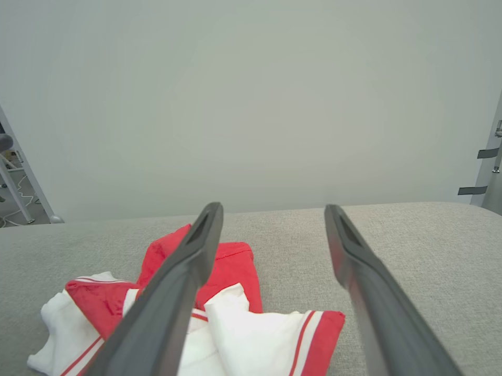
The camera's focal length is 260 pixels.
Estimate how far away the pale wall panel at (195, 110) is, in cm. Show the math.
True span ~ 115.4 cm
Edge pixels: (3, 110), (495, 110)
Apparent span = 495 - 3 = 492 px
Distance from the camera = focal length * true span / apparent span = 260 * 115.4 / 492 = 61.0 cm
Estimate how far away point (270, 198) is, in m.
0.66
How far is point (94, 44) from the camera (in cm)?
53.5
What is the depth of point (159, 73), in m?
0.55
